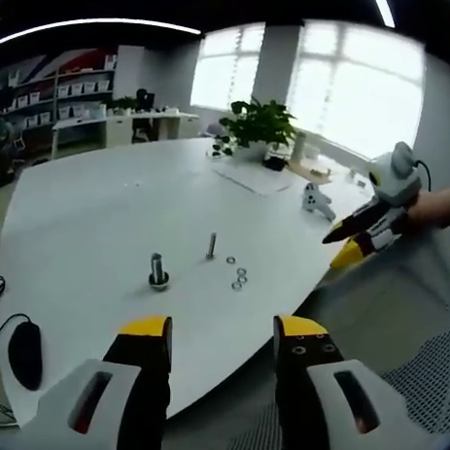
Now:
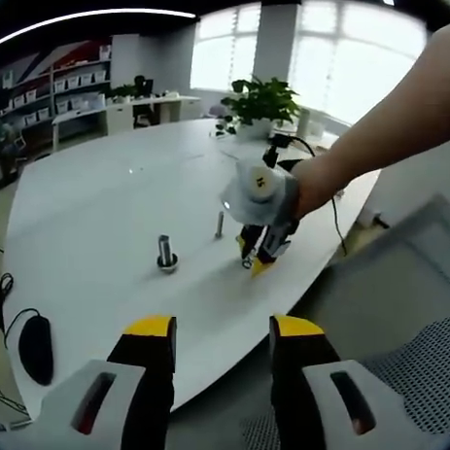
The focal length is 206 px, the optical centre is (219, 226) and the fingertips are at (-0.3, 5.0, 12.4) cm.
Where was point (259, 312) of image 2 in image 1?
[250, 329]
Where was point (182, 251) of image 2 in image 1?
[173, 270]
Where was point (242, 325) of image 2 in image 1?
[233, 341]
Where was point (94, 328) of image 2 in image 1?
[84, 338]
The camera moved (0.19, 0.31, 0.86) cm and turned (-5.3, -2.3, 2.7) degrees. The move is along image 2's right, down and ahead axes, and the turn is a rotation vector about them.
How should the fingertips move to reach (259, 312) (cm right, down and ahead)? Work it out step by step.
Same point in image 1: (250, 329)
Lens distortion: too large to triangulate
Depth: about 29.2 cm
Right of the camera: about 6.2 cm
Down from the camera: about 13.1 cm
From the fingertips = (right, down, depth) - fingertips = (6.2, 13.1, 29.2) - (-0.3, 5.0, 12.4) = (6.5, 8.1, 16.8) cm
Would closing now pinch that exact spot? no
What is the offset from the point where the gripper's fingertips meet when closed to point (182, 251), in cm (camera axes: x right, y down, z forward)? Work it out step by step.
Same point in image 1: (173, 270)
Lens distortion: small
With the camera's turn undone = (173, 270) rotated by (5.3, 2.3, -2.7) degrees = (184, 252)
Parallax in x = 184 - 182 = 2 px, too small to triangulate
Depth: about 37.5 cm
Right of the camera: about -6.9 cm
Down from the camera: about 4.5 cm
From the fingertips = (right, down, depth) - fingertips = (-6.9, 4.5, 37.5) - (-0.3, 5.0, 12.4) = (-6.6, -0.5, 25.1) cm
Would closing now pinch that exact spot? no
